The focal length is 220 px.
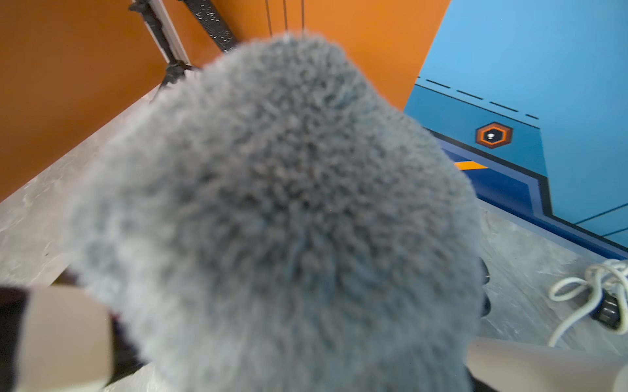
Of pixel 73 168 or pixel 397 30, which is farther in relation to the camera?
pixel 73 168

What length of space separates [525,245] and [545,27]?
0.305 meters

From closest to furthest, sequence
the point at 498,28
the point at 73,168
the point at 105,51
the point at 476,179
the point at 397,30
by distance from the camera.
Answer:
the point at 498,28, the point at 397,30, the point at 476,179, the point at 73,168, the point at 105,51

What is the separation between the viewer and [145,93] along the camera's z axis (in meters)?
0.607

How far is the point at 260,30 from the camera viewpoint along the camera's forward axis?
42.9 centimetres

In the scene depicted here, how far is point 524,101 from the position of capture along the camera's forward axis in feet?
0.953

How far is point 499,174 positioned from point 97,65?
0.855 metres

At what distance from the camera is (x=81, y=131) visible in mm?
517

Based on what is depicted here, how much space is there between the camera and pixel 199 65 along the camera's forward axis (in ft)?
2.064

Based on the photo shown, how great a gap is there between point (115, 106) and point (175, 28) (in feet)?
0.792

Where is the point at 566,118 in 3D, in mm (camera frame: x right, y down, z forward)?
(332, -87, 281)

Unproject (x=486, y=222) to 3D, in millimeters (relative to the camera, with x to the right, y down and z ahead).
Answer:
(320, 52, 391)

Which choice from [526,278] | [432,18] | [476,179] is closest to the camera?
[432,18]

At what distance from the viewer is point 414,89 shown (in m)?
0.353

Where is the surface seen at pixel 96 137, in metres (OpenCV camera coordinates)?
(-0.478, -0.113, 0.499)

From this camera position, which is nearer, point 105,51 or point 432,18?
point 432,18

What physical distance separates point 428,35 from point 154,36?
0.477 meters

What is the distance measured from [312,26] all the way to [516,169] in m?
0.402

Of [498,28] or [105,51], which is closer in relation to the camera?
[498,28]

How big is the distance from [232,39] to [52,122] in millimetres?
426

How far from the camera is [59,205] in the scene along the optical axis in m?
0.420

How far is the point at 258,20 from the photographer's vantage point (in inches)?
16.26

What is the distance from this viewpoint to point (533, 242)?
0.373 metres
